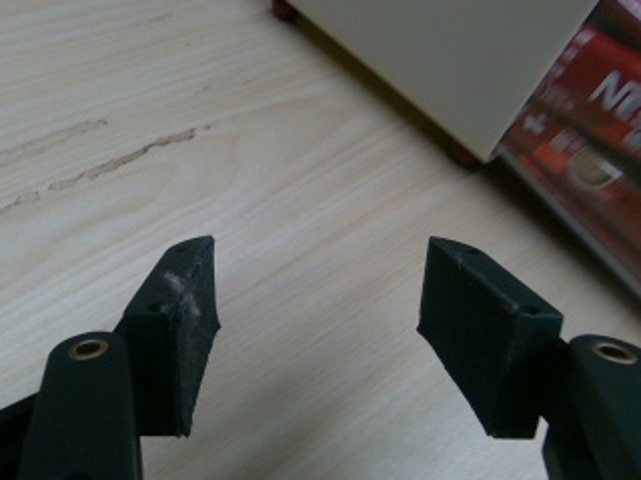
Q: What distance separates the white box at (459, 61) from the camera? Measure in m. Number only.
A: 0.157
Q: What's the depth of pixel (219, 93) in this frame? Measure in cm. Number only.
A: 19.6
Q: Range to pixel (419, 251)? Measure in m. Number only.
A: 0.168
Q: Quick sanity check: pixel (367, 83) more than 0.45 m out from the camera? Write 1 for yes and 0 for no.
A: 0
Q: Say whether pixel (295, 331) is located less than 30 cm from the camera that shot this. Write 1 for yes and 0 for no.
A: 1
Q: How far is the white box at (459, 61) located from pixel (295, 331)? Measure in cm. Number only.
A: 11.0
